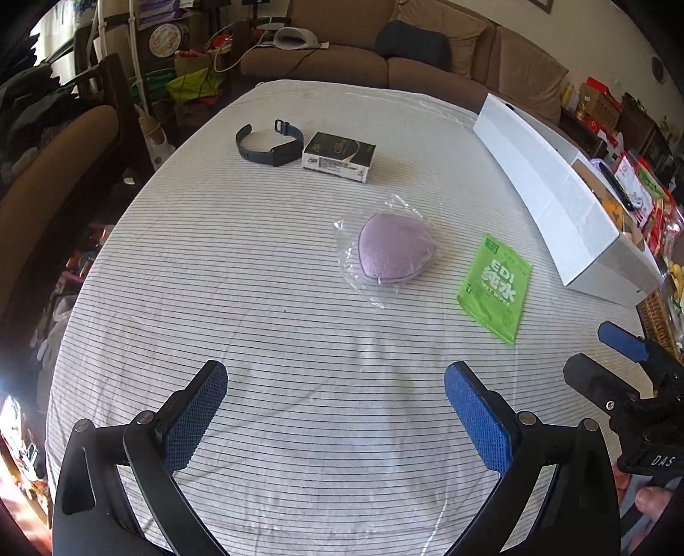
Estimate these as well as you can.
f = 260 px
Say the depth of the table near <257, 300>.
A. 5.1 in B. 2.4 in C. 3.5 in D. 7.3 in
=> D
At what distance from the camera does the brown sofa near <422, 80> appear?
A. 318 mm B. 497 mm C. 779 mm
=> C
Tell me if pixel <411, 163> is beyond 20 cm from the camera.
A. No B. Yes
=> B
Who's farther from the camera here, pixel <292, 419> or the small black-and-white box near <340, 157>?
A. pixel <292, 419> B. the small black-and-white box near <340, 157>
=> B
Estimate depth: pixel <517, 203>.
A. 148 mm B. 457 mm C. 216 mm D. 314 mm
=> D
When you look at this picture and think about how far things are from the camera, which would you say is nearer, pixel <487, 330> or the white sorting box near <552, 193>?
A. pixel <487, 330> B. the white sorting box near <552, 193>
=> A
